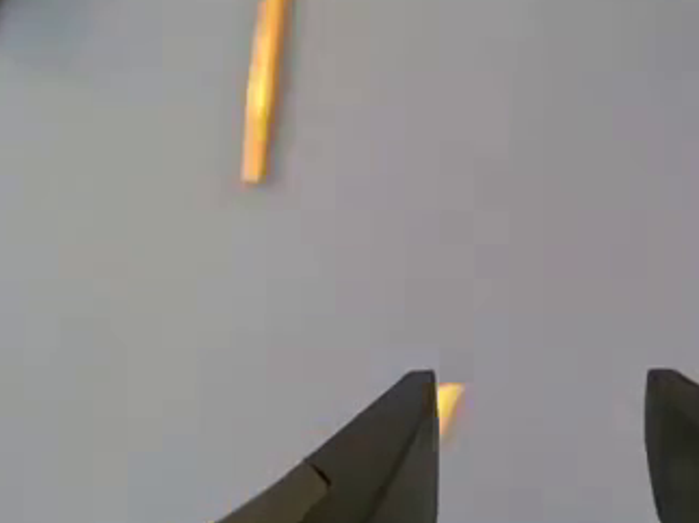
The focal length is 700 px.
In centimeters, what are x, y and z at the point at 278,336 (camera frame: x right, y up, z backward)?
(-2.5, -2.7, -26.0)

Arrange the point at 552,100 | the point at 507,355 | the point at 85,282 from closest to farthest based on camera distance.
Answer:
the point at 507,355 → the point at 552,100 → the point at 85,282

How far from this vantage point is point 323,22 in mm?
299

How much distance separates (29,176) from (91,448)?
11.8 cm

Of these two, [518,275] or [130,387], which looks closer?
[518,275]

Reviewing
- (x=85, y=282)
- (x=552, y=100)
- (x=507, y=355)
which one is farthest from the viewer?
(x=85, y=282)

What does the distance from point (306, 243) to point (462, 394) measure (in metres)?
0.081

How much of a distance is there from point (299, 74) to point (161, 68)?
0.201 feet

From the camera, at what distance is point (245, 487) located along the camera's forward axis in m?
0.246

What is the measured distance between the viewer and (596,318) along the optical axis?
230mm

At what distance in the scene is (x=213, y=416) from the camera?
10.13 inches

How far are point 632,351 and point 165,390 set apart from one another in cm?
16.5

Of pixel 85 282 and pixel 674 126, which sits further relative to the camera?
pixel 85 282

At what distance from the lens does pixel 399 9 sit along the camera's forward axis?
290mm

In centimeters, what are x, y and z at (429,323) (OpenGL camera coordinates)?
(2.8, -2.2, -24.6)

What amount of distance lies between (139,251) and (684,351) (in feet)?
0.669

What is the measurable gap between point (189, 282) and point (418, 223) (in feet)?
0.291

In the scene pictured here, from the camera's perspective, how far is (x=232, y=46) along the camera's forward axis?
1.008 ft

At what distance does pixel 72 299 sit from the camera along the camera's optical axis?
28.9 cm

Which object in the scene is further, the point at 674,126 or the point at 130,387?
the point at 130,387

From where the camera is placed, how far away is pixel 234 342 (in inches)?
10.40

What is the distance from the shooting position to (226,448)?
0.827 feet

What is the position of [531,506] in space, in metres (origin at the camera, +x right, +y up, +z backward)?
(0.058, -0.078, -0.217)
